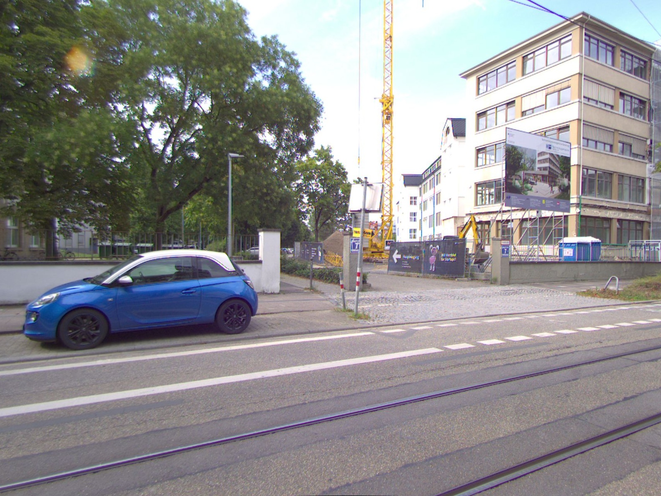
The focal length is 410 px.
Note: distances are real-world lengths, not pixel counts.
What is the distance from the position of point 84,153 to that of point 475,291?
14945 millimetres

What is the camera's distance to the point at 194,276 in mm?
7235

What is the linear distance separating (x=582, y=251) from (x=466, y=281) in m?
9.86

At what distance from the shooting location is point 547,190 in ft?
65.2

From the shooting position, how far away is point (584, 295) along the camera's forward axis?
553 inches

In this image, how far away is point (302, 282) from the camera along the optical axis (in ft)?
49.0

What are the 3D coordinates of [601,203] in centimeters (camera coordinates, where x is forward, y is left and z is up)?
(3687, -2537, 402)

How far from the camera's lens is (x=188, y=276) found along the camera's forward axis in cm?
723

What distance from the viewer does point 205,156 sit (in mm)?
16703

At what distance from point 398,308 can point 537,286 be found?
8546 mm

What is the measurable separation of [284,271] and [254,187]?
4.45 m

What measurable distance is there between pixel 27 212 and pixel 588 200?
4075cm

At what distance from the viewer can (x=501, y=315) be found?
376 inches

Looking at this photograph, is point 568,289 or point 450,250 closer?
point 568,289

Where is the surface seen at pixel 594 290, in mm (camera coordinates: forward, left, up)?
(14866, -9958, -1537)

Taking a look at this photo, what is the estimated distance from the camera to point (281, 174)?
23493 millimetres

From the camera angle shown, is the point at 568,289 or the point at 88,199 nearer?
the point at 568,289

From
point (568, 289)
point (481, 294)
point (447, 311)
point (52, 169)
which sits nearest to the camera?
point (447, 311)

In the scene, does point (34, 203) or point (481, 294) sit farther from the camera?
point (34, 203)

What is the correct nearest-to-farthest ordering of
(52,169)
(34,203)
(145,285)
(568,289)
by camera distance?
1. (145,285)
2. (568,289)
3. (52,169)
4. (34,203)

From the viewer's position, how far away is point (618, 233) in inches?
1510

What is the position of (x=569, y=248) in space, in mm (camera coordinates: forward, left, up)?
(22116, -13379, -38)

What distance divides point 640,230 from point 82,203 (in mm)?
47623
